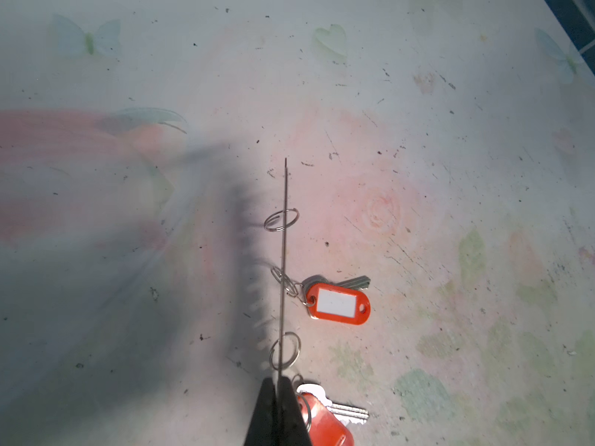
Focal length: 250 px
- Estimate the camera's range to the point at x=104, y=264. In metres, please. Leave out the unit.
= 0.132
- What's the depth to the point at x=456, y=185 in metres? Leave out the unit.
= 0.247
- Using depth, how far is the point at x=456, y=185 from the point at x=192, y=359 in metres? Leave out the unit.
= 0.256
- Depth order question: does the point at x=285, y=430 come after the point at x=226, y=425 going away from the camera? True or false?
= False
